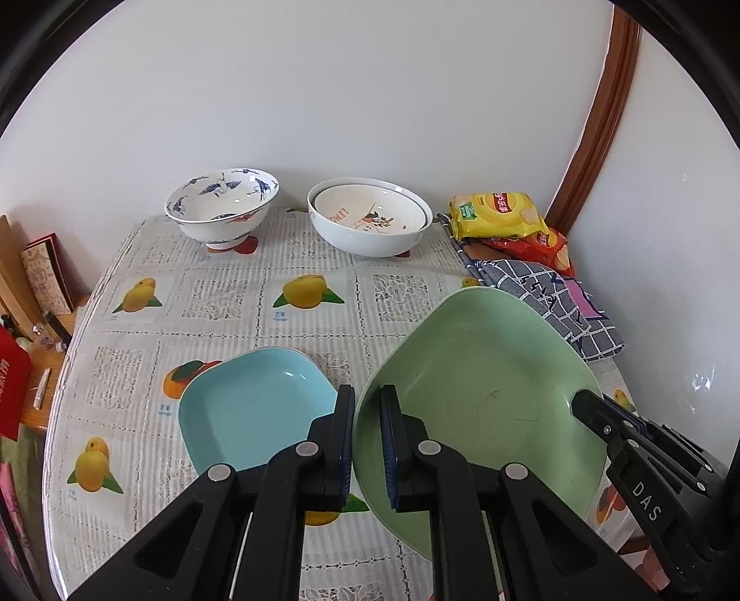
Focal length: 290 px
> Is the light blue plate located at (255, 411) more remote from the camera than the blue-patterned bowl located at (223, 207)?
no
> Let me know whether the large green plate located at (482, 398) is farther from the camera than 20 cm.
no
> How far from the camera would you say the table located at (216, 301) is? Report lengths in centimeters. Number only.
32.6
> Please determine how far apart the blue-patterned bowl located at (223, 207) and the light blue plate located at (255, 411) are. Report lengths in centimeters. Number only.
36.0
> Please report the distance between the lens and point (323, 174). Report lengths in centimeters. Number only.
47.1
> How far into the scene is point (235, 257), counting from the camera? Report lengths in centimeters. Number only.
38.4
> Tell me the distance between the large green plate located at (482, 398) and the table located at (216, 301). Report lengths in centimeters. Number only.
31.9
